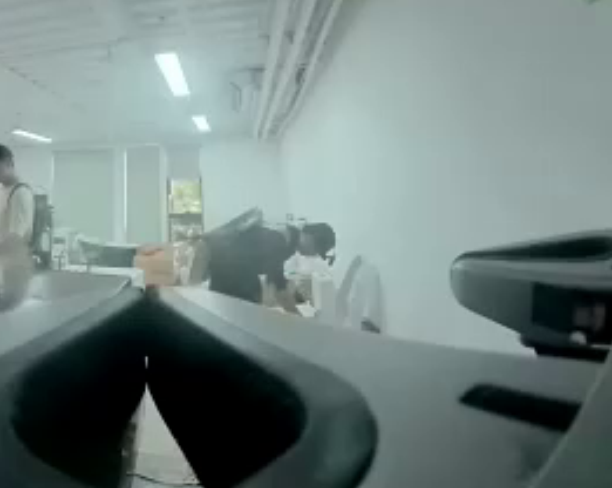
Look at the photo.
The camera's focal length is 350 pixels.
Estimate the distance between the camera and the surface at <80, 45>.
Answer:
Around 2.45 m
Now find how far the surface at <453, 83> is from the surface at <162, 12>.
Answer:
Around 2.20 m
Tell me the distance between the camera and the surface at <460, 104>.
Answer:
Around 1.47 m
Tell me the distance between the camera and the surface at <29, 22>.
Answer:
Around 1.83 m
